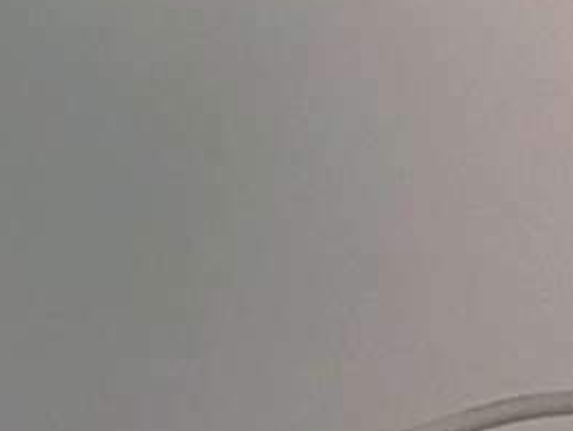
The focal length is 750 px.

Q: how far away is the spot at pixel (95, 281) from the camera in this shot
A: 0.447 meters
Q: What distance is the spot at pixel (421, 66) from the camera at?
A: 0.338 meters
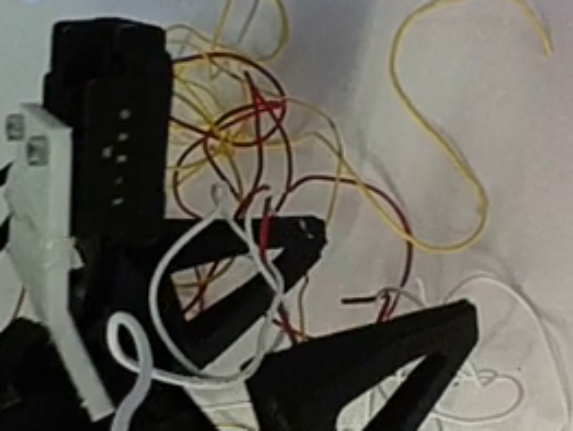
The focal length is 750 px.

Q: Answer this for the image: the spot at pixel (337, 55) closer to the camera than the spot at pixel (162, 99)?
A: No
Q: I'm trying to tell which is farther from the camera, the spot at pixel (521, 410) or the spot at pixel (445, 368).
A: The spot at pixel (521, 410)
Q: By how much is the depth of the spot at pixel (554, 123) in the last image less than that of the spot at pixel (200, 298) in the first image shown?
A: 0.108 meters
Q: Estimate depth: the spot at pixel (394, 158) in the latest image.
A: 0.327 meters
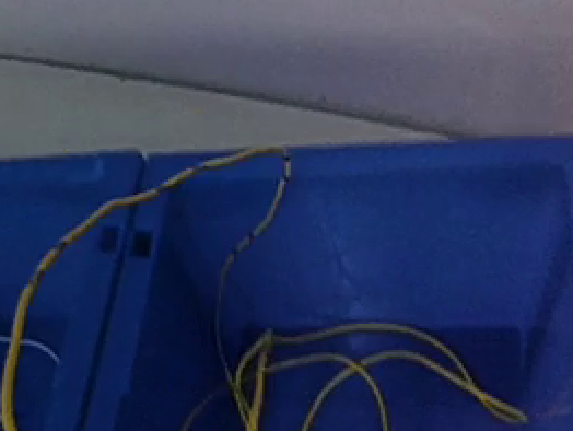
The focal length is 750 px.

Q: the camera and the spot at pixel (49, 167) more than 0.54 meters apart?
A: No
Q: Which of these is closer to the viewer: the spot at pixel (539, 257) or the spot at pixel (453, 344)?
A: The spot at pixel (539, 257)
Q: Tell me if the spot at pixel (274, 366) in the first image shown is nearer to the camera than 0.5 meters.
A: Yes
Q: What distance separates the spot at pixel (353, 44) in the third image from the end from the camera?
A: 0.351 meters
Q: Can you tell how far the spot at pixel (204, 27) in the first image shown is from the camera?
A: 0.385 meters
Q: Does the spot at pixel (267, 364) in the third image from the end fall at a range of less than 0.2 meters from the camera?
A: No
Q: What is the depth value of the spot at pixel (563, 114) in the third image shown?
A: 0.351 meters
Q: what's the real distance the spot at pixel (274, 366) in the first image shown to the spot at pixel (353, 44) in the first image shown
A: 0.171 meters
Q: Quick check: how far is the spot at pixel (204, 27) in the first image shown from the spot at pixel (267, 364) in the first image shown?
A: 0.181 meters
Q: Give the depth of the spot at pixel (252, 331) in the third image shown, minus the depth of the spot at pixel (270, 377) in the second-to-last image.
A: 0.159 meters
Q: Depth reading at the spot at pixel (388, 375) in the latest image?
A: 0.317 meters
